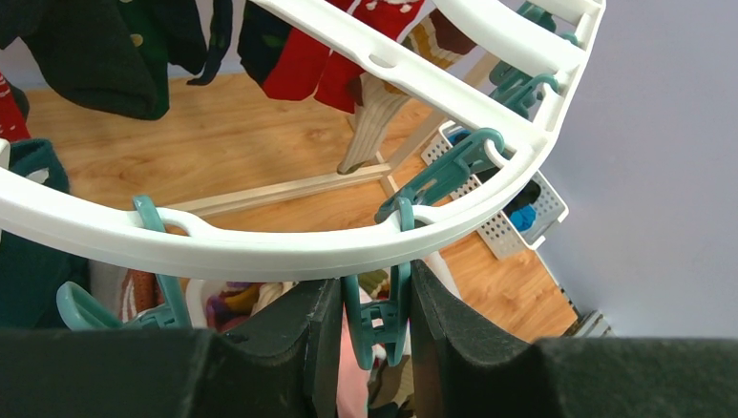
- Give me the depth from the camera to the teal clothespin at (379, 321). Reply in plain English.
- In this image, the depth of the teal clothespin at (379, 321) is roughly 5.0in.
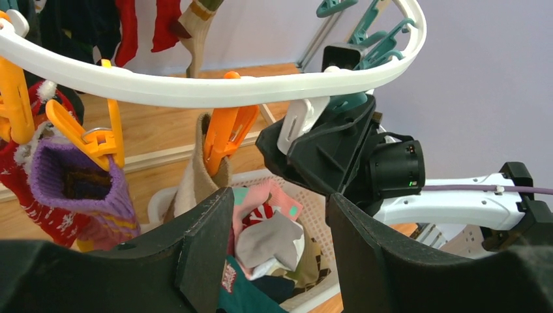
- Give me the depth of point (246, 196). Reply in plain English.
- In this image, the depth of point (246, 196) is roughly 19.6in.
